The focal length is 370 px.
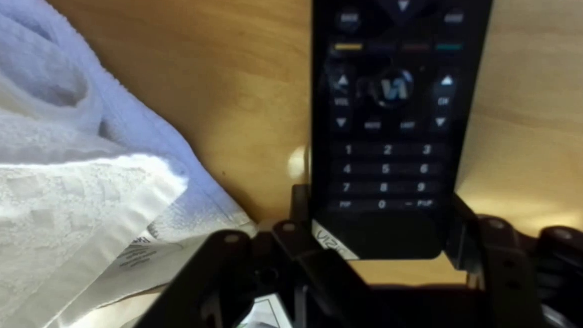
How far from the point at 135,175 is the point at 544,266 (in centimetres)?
15.8

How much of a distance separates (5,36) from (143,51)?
0.154ft

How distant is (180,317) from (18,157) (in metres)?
0.09

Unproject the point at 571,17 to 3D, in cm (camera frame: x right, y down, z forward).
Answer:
(10.5, -5.5, 13.4)

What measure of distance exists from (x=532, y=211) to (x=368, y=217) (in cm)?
8.9

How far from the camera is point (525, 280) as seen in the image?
0.287 feet

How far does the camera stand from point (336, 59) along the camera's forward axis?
11.7cm

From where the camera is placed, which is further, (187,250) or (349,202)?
(187,250)

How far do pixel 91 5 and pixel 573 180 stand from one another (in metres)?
0.22

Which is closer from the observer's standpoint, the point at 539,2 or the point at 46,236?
the point at 539,2

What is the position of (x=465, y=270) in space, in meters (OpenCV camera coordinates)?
(0.064, 0.039, 0.133)

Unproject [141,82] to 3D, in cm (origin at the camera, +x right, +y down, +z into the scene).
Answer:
(-6.8, -3.7, 16.8)

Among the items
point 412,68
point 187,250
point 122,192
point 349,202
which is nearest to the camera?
point 412,68

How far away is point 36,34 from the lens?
0.14 metres

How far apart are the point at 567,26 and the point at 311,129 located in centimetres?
10.6

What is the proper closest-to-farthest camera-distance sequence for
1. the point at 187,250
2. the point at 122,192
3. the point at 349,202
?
1. the point at 349,202
2. the point at 122,192
3. the point at 187,250

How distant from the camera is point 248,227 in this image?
0.19m

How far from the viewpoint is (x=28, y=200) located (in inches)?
6.69

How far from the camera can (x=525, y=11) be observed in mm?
136

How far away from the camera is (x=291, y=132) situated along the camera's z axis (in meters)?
0.17

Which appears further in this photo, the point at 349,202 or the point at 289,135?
the point at 289,135

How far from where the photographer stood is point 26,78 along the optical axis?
0.14 m

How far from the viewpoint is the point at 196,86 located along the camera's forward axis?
167mm
